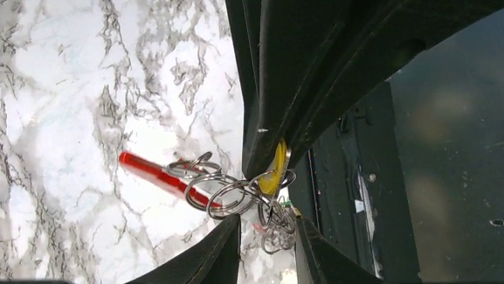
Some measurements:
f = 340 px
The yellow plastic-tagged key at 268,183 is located 1.0 in from the end effector's fingertips.
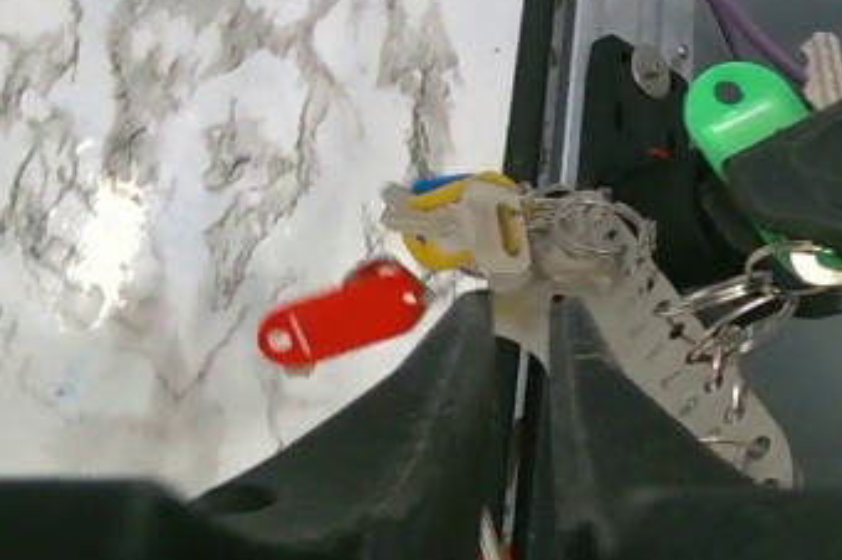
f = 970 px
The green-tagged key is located 2.6 in from the end effector's fingertips.
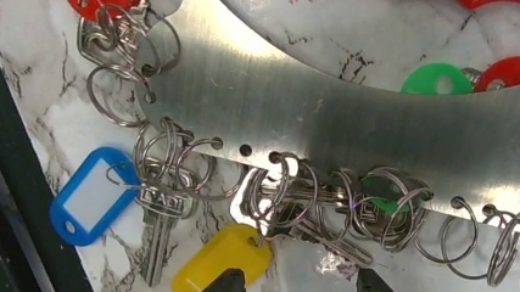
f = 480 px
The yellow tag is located 1.3 in from the end effector's fingertips.
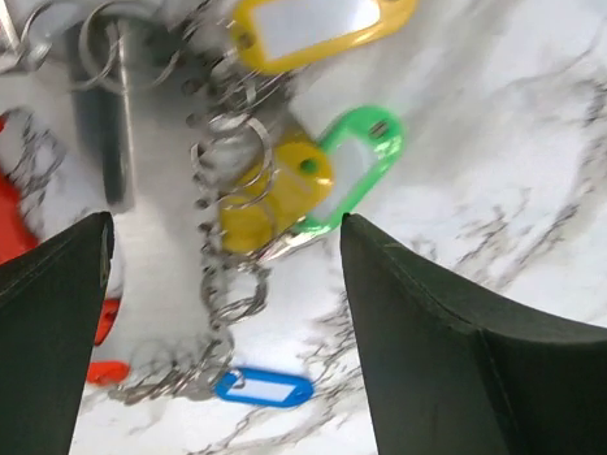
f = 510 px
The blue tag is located 4.5 in from the end effector's fingertips.
